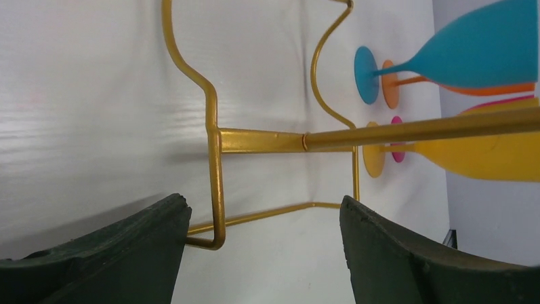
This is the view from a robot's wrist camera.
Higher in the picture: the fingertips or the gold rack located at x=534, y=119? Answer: the gold rack located at x=534, y=119
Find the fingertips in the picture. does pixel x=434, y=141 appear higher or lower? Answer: higher
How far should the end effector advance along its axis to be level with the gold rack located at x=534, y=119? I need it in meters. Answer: 0.031
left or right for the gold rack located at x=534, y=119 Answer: right
